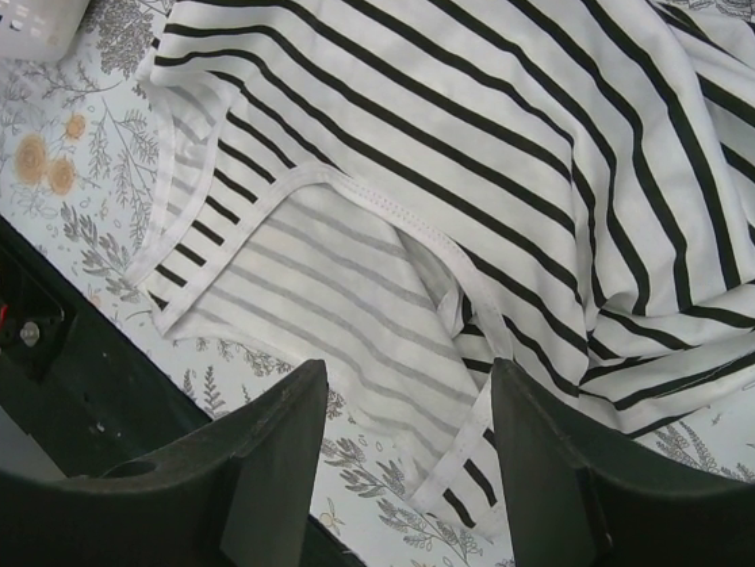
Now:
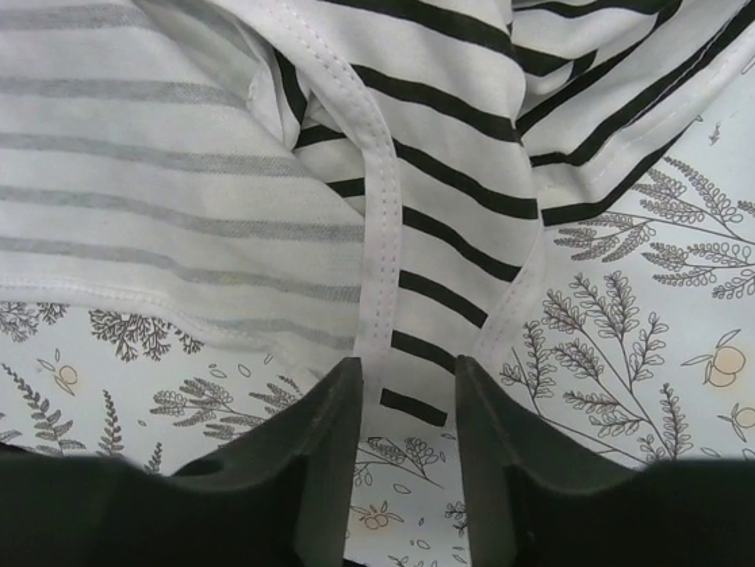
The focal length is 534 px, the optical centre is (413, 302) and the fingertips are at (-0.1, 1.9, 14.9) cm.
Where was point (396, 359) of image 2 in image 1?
[462, 475]
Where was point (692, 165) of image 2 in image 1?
[696, 432]
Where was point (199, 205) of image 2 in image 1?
[392, 351]
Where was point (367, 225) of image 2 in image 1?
[479, 396]
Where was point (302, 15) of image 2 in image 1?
[483, 283]
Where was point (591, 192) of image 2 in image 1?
[623, 427]
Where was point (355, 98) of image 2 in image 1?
[499, 329]
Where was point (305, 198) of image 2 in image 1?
[451, 372]
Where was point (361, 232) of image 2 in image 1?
[474, 400]
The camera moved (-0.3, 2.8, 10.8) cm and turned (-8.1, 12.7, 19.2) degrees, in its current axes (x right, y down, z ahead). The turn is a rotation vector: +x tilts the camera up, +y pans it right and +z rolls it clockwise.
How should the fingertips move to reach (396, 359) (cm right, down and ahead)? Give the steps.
Match in image 1: (462, 475)
Lens distortion: too large to triangulate
Estimated depth ~ 16.4 cm
Right of the camera = (x - centre x) * depth / focal length = (396 - 413) * 16.4 / 534 = -0.5 cm
Down from the camera = (y - centre y) * depth / focal length = (359 - 302) * 16.4 / 534 = 1.8 cm
From the fingertips = (right, down, depth) - fingertips = (-0.5, 1.8, 16.4) - (-0.1, 1.9, 14.9) = (-0.4, -0.1, 1.5) cm
If I closed now, would that point be between the fingertips? maybe
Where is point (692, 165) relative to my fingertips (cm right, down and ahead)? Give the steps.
Match in image 1: (696, 432)
Lens distortion: small
Without the rotation = (696, 432) rotated by (8.1, -12.7, -19.2) degrees = (569, 276)
Disparity in x = 569 - 692 = -123 px
Pixels from centre = 569 - 413 = 156 px
Depth = (focal length * move right - pixels from centre * move ahead) / disparity = (534 * (-0.3) - 156 * 10.8) / (-123) = (-160.2 - 1684.8) / (-123) = -1845 / (-123) = 15.0 cm
Right of the camera = (x - centre x) * depth / focal length = (692 - 413) * 15.0 / 534 = 7.8 cm
Down from the camera = (y - centre y) * depth / focal length = (165 - 302) * 15.0 / 534 = -3.8 cm
From the fingertips = (right, down, depth) - fingertips = (7.8, -3.8, 15.0) - (-0.1, 1.9, 14.9) = (7.9, -5.7, 0.1) cm
If I closed now, would that point be between the fingertips? no
